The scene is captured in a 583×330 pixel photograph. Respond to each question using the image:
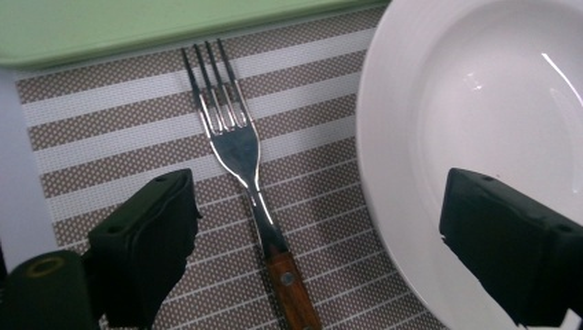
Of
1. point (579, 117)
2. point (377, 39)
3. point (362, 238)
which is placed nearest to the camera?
point (377, 39)

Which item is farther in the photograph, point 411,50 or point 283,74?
point 283,74

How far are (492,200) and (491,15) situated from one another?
133 mm

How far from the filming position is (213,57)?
0.156 meters

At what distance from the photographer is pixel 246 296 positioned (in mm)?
149

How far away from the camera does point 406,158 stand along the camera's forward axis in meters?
0.139

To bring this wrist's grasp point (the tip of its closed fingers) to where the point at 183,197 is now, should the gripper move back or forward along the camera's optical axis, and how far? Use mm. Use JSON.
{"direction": "back", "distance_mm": 28}

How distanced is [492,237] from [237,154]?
0.367ft

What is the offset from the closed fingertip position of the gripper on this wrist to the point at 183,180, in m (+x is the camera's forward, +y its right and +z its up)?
(-0.025, -0.040, 0.002)

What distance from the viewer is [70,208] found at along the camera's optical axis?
0.452ft

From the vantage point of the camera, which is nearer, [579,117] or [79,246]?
[79,246]

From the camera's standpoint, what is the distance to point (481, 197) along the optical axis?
79mm

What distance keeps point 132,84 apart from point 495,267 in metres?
0.162

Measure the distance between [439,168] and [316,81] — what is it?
0.273 feet

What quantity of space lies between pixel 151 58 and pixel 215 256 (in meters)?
0.104

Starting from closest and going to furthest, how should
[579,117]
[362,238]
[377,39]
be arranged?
[377,39], [362,238], [579,117]

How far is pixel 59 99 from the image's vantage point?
0.461 feet

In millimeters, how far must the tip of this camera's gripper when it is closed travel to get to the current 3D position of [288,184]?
46

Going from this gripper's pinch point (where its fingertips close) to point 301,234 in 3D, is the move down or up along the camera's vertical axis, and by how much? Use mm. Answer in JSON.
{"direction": "down", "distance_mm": 30}

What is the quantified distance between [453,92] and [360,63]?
0.055m

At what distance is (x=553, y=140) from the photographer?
18.0 centimetres

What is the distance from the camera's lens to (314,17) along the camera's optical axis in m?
0.168

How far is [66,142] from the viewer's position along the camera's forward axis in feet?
0.458

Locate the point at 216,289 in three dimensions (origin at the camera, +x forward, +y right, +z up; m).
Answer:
(0.146, -0.037, -0.061)

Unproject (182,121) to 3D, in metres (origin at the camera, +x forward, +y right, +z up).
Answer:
(0.150, -0.055, 0.022)

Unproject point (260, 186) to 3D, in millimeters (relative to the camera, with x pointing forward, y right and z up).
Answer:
(153, -16, -11)

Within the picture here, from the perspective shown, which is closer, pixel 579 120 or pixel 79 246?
pixel 79 246
